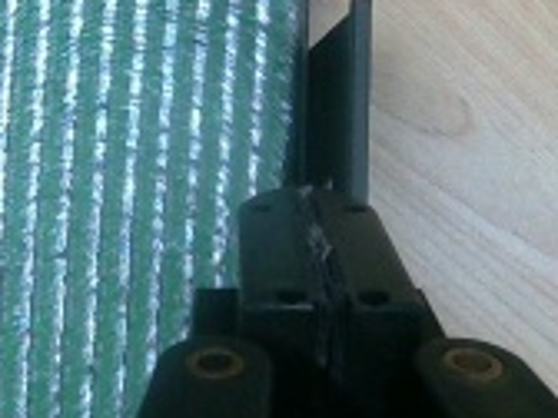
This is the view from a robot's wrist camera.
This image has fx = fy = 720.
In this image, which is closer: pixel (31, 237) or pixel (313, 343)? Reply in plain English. Pixel (313, 343).
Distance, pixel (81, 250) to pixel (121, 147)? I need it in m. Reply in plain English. Somewhere around 0.024 m.
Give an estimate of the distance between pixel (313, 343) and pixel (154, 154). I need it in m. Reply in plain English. My estimate is 0.087 m.
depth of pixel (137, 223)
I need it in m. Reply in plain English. That's 0.157 m.
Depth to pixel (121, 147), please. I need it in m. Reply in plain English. 0.156 m or so.
